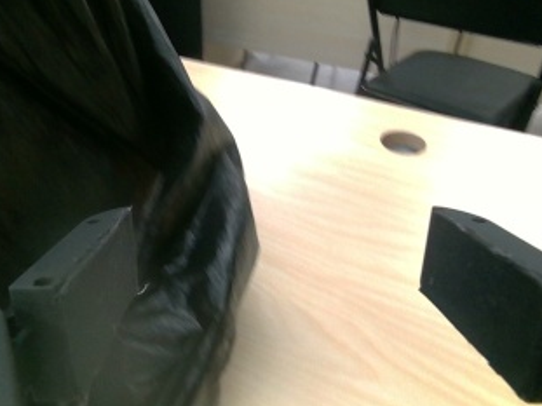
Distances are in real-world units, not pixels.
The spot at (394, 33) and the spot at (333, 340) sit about 1348 mm from each other.
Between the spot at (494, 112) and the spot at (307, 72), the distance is 1184 mm.
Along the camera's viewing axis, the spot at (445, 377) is 242 mm out.
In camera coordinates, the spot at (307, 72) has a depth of 2011 mm.
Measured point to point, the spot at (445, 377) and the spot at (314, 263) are 115 mm apart.
